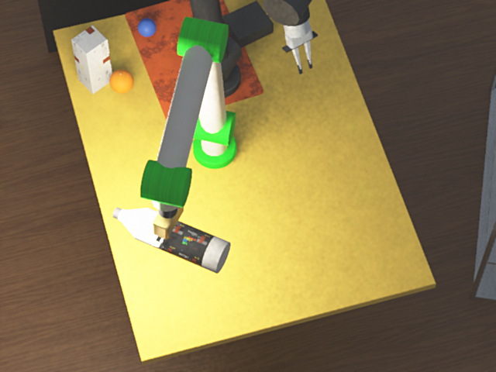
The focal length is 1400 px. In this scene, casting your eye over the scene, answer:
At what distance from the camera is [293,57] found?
4253mm

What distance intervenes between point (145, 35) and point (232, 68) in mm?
327

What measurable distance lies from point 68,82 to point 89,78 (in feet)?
0.373

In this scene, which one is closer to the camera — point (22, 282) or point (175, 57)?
point (175, 57)

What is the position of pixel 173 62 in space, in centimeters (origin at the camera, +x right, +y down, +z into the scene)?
(-22.5, -37.6, 423.9)

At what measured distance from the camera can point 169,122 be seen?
11.115 ft

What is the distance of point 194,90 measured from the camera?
3.399 m

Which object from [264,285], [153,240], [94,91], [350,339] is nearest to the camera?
[153,240]

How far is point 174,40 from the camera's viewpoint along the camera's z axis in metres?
4.279

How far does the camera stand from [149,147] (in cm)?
409.3

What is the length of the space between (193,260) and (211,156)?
0.573 metres

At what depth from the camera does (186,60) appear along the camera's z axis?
3422 millimetres

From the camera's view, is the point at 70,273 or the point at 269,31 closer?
the point at 269,31

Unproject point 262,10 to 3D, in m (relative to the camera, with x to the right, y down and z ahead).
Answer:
(0.044, -0.538, 4.277)

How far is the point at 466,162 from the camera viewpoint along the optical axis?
478.9cm

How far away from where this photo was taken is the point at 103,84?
418.8 centimetres

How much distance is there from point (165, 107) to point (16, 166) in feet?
2.736
